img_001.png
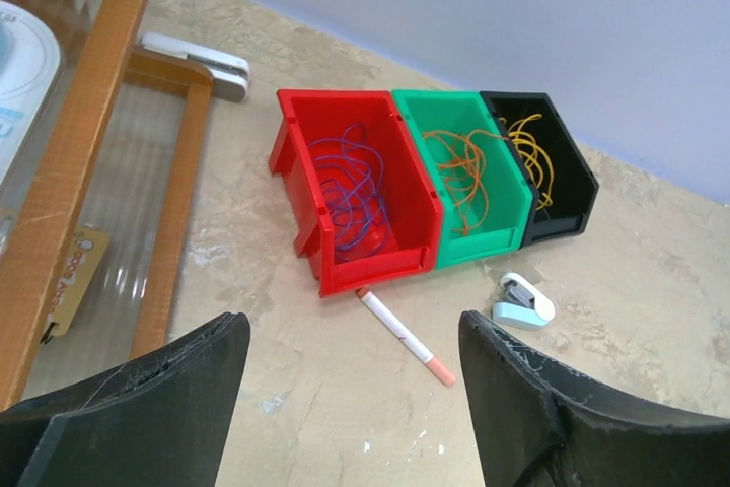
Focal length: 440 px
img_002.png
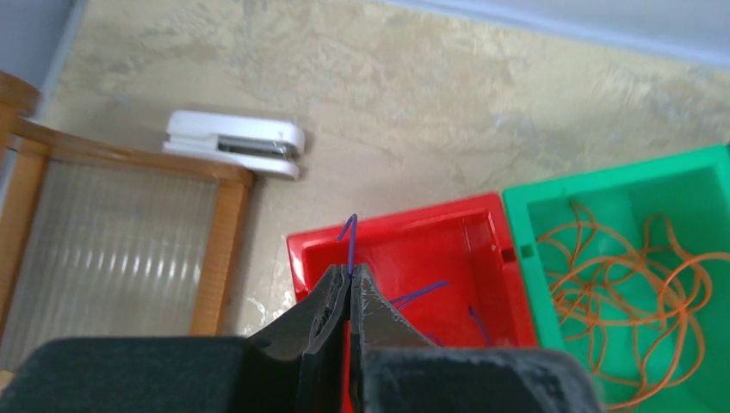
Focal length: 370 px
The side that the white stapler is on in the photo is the left.
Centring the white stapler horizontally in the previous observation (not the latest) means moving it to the left.
